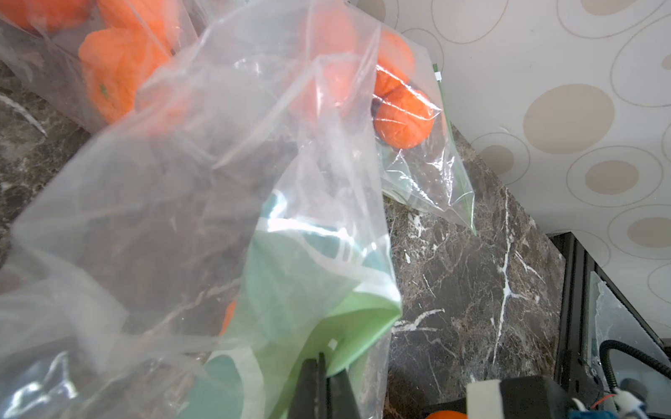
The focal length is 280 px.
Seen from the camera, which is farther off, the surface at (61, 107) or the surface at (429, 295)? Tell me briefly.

Looks like the surface at (429, 295).

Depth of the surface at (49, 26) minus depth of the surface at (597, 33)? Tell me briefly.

That's about -20.5 centimetres.

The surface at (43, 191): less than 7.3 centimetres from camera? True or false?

False.

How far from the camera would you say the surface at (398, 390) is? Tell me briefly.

26.3 centimetres or so.

